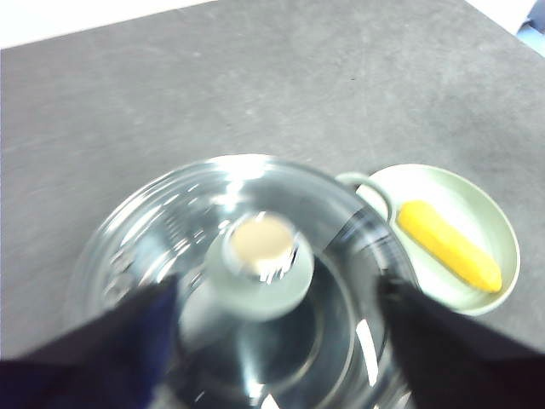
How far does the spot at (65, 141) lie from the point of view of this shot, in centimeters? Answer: 50.4
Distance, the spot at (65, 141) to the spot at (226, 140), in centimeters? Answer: 20.6
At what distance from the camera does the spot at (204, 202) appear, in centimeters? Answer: 33.3
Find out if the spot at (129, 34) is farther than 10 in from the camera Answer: Yes
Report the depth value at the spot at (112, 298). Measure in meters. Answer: 0.277
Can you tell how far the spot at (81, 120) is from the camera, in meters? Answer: 0.524
